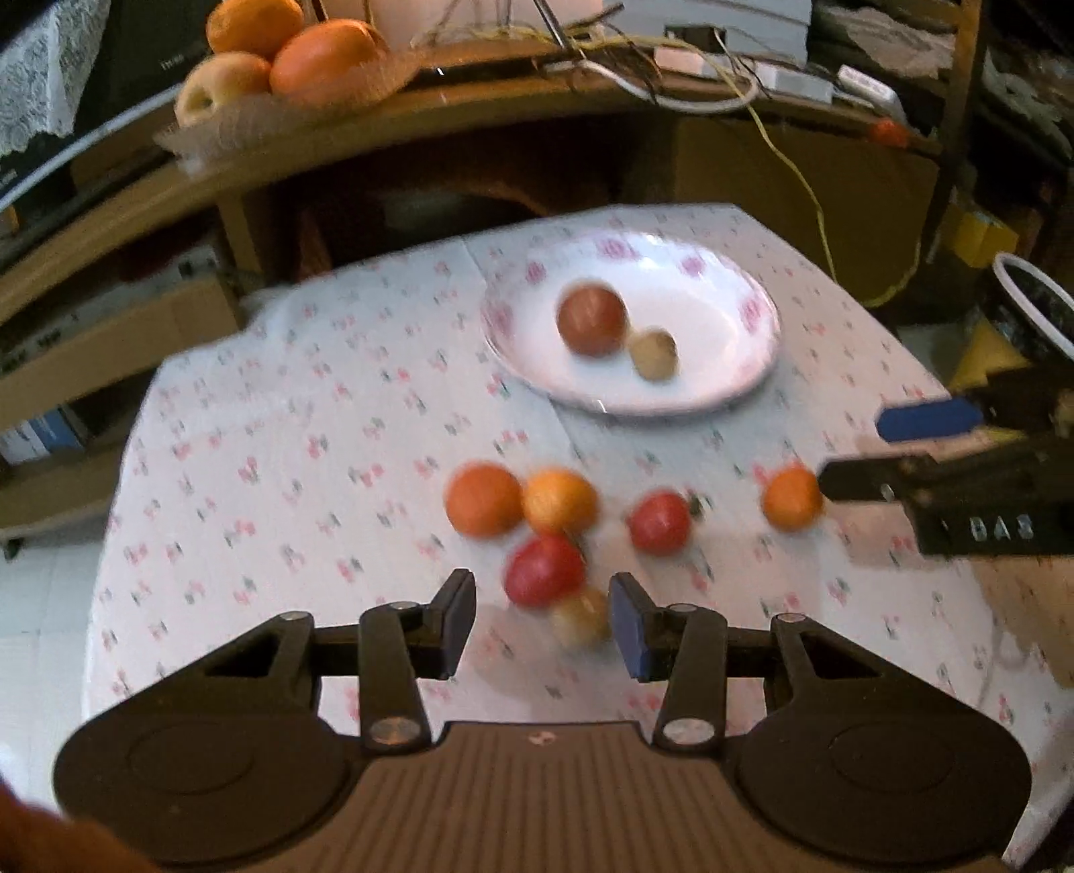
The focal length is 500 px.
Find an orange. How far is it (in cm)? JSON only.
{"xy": [561, 501], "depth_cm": 21.3}
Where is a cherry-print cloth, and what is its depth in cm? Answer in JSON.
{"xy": [293, 452], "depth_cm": 26.7}
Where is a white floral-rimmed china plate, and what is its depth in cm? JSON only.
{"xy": [684, 289], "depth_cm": 32.6}
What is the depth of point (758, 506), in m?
0.232
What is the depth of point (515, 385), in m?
0.291
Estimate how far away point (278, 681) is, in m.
0.065
